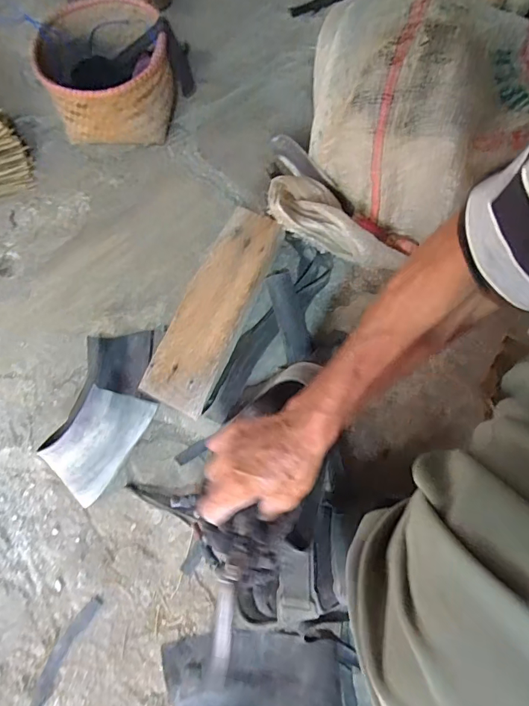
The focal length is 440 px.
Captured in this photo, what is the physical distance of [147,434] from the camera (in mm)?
607

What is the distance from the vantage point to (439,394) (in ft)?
2.039

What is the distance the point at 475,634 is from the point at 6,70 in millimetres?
1135

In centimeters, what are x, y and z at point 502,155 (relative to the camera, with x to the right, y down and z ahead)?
(30.3, -25.1, 56.3)

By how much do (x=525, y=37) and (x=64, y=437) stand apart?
776 mm

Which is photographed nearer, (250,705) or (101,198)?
(250,705)

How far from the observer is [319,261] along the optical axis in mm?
664

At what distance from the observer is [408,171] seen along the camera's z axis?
599 millimetres

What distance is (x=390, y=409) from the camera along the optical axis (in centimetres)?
61.9

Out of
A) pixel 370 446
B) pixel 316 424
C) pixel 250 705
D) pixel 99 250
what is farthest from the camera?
pixel 99 250

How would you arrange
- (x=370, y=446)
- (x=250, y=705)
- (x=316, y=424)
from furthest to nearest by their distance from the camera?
(x=370, y=446), (x=250, y=705), (x=316, y=424)

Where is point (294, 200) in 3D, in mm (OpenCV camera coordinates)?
(45, -229, 658)

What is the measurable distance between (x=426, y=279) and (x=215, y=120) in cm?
62.1

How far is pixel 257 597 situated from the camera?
499 millimetres

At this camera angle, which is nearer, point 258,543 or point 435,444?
point 258,543

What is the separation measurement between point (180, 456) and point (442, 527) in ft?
1.621

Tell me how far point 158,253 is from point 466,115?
18.43 inches

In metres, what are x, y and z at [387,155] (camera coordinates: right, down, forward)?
(0.169, -0.273, 0.610)

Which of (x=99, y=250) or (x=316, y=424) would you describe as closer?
(x=316, y=424)

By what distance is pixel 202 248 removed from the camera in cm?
69.5

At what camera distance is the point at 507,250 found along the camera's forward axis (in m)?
0.278

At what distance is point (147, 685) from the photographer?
0.514m

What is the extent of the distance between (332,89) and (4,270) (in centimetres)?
56.9
